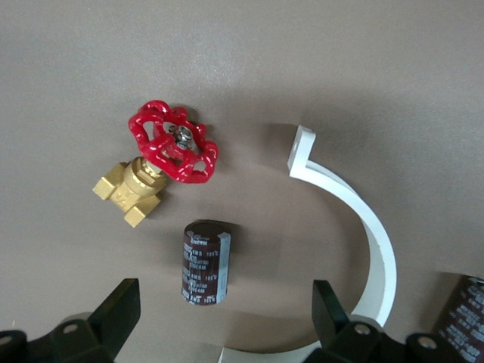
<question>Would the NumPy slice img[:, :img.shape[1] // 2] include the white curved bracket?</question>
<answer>No.</answer>
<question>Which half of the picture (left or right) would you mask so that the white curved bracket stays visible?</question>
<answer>Left.</answer>
